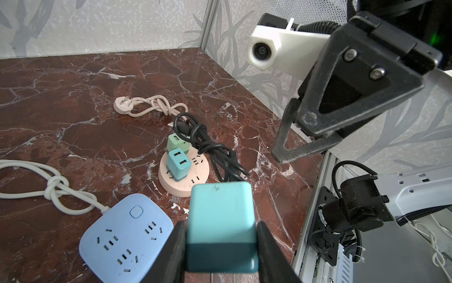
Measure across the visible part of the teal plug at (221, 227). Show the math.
Physical span ≈ 3.7 cm
Endpoints: (187, 227), (255, 227)
Apparent span = 255 - 187 = 68 px
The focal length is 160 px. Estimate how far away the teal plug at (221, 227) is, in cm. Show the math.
Depth = focal length × physical span / apparent span = 160 × 3.7 / 68 = 8.7 cm
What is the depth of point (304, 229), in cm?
38.4
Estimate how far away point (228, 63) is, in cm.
75.9
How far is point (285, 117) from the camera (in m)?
0.172
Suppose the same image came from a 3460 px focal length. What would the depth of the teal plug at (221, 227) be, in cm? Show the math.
Depth = focal length × physical span / apparent span = 3460 × 3.7 / 68 = 188.3 cm
